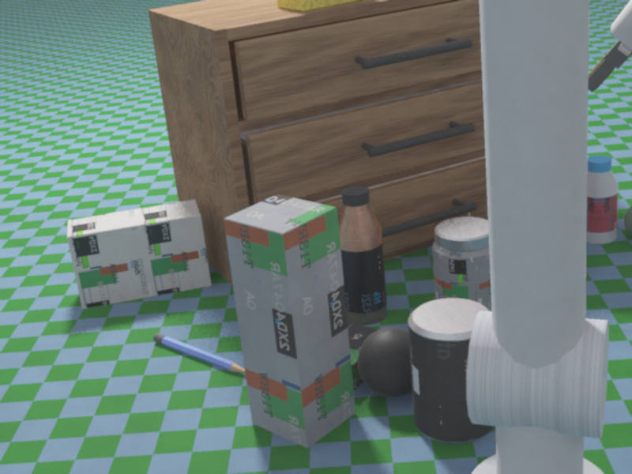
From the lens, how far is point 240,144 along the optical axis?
1053 millimetres

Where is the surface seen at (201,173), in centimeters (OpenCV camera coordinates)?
(-14.3, -7.9, 116.7)

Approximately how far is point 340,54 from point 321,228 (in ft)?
1.118

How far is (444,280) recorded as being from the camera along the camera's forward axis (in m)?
0.974

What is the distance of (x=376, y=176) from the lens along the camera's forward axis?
3.731 feet

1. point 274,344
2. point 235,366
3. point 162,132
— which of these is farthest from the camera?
point 162,132

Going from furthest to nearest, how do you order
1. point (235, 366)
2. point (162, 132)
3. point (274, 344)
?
point (162, 132), point (235, 366), point (274, 344)

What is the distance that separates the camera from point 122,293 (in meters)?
1.149

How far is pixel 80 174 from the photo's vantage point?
65.43 inches

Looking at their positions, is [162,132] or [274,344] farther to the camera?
[162,132]

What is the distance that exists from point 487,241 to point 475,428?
0.219m

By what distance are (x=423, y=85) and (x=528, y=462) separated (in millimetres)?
593

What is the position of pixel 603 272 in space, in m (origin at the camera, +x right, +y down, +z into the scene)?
(0.340, 0.042, 1.107)

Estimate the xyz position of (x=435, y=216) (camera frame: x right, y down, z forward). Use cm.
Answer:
(14.8, -2.6, 115.4)

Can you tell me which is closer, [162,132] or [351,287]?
[351,287]

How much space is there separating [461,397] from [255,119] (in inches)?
16.13

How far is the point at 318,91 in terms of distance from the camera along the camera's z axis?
3.497 feet

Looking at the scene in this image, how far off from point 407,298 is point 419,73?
27.1cm

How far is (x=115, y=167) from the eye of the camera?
1.682 metres

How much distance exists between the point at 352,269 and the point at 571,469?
39.9cm

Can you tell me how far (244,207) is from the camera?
108.0cm

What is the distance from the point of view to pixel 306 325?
79.9cm
